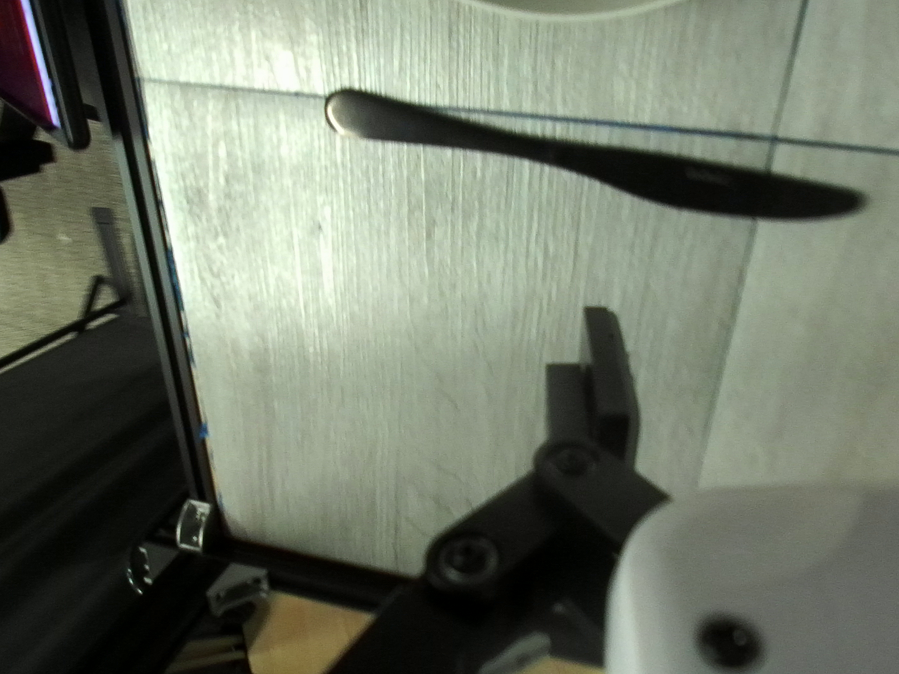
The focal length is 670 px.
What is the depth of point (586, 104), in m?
0.290
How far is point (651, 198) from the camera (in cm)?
29.9
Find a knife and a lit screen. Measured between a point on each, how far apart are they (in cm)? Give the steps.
Knife: at (612, 168), depth ≈ 29.8 cm
Lit screen: at (18, 56), depth ≈ 34.5 cm
Difference in the image plane ≈ 30.7 cm
Depth difference = 34.5 - 29.8 = 4.7 cm
Total distance = √(difference in the image plane² + depth difference²) = √(30.7² + 4.7²) = 31.1 cm
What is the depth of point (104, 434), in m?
1.171
